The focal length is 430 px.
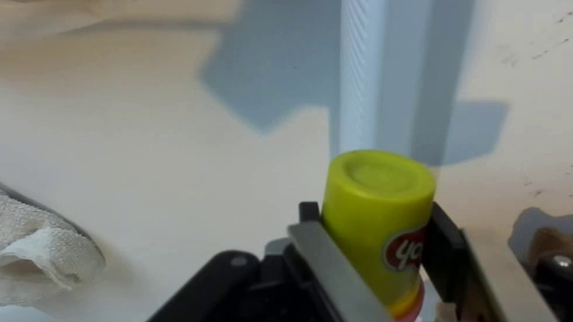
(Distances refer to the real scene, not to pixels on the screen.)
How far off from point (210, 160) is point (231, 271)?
326 millimetres

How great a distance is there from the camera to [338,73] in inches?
14.18

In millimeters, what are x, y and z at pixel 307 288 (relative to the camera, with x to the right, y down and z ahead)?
(5, 31, 103)

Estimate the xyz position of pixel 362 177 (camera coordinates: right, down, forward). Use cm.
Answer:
(2.7, 0.6, 15.0)

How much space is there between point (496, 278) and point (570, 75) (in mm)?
133

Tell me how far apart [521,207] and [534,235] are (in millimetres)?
20

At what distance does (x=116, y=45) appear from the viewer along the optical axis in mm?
363

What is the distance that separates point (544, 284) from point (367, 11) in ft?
0.401

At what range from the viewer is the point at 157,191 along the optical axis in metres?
0.459

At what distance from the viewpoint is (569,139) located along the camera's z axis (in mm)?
210

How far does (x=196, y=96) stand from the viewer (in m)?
0.385

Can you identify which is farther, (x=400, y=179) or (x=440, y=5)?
(x=440, y=5)

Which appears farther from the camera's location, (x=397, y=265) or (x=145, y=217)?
(x=145, y=217)

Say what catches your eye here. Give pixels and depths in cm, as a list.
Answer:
- yellow can (375, 231): 14.0 cm
- red label (406, 249): 14.5 cm
- whitish cloth (3, 242): 47.0 cm

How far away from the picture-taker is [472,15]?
7.07 inches

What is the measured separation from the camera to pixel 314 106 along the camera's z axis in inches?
14.98

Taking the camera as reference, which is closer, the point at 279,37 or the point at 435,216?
the point at 435,216

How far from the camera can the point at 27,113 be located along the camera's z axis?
0.413 m
